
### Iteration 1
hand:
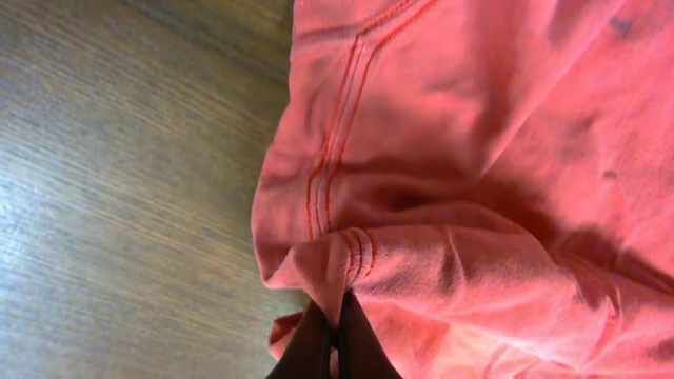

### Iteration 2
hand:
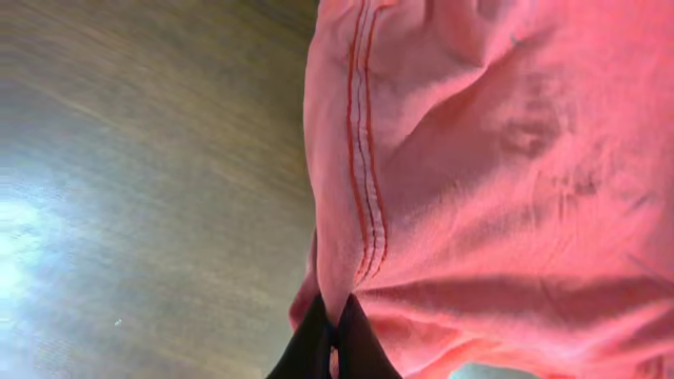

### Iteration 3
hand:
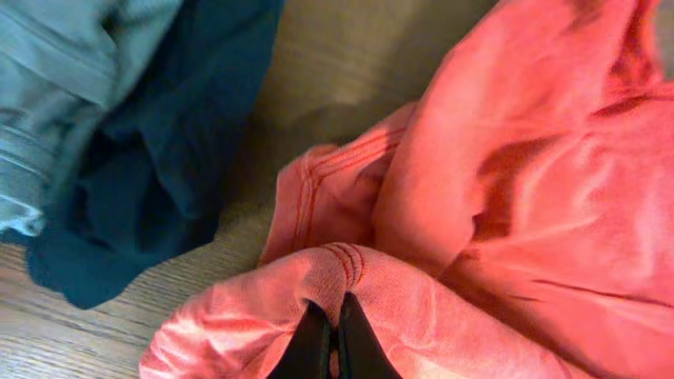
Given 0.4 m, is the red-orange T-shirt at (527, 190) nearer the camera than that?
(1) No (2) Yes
2
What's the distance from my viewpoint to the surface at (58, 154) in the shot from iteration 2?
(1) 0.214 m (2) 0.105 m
1
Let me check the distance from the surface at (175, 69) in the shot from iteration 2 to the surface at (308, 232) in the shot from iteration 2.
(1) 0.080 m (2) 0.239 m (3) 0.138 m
3
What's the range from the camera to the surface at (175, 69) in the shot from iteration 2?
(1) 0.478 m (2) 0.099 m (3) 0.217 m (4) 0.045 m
3
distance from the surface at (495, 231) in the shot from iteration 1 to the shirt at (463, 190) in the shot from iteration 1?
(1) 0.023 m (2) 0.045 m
1
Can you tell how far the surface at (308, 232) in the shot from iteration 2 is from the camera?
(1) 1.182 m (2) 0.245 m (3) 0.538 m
2
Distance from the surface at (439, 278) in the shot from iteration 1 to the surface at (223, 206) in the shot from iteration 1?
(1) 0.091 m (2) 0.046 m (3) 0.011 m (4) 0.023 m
1
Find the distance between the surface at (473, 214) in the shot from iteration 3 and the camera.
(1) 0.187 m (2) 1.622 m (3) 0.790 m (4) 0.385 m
1
